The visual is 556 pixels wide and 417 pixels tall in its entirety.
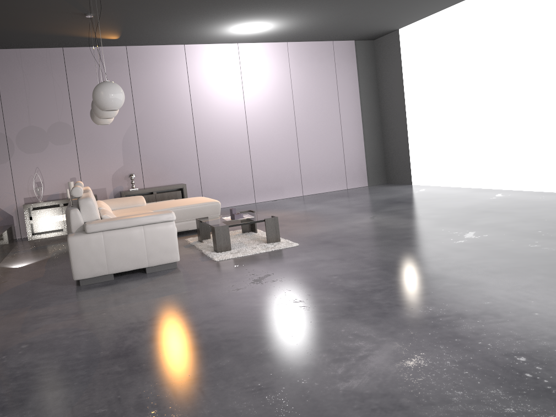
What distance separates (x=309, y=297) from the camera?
3317mm

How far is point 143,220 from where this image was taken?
4.42 meters

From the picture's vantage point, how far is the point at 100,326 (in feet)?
10.4

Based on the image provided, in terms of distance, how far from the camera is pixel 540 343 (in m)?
2.28

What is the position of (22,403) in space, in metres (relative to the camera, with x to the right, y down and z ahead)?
(-1.15, 0.88, 2.25)

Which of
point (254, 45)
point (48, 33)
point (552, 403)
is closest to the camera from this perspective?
point (552, 403)

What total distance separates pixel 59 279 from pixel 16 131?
13.6 feet

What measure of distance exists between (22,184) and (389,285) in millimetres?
6627

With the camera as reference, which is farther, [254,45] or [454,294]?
[254,45]

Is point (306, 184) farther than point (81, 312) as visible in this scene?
Yes

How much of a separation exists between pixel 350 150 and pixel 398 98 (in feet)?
4.55

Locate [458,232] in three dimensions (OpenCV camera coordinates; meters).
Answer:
(1.77, 0.24, 4.81)

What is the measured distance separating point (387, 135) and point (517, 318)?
7.84m

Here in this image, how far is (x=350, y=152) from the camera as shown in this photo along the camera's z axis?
995cm

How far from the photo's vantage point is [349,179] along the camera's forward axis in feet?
32.8

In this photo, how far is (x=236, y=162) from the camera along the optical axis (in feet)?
29.8

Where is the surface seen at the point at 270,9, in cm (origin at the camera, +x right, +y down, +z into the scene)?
(-10, -287, 690)

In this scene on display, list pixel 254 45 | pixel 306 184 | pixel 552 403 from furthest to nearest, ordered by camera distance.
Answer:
pixel 306 184 → pixel 254 45 → pixel 552 403

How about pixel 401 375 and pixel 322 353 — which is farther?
pixel 322 353

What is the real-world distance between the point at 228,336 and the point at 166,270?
191 cm

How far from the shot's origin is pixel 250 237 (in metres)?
5.69

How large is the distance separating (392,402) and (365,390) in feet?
0.47

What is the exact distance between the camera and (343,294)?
10.8ft
